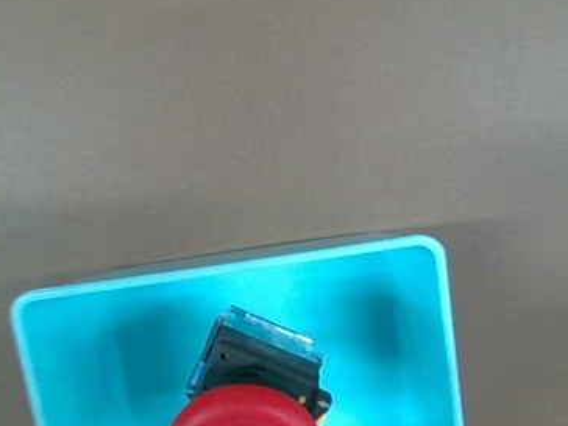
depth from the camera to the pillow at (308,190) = Not in view
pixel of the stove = Not in the image
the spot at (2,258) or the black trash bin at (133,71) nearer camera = Not in frame
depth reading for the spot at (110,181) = 263 millimetres
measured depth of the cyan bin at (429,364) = 225 millimetres
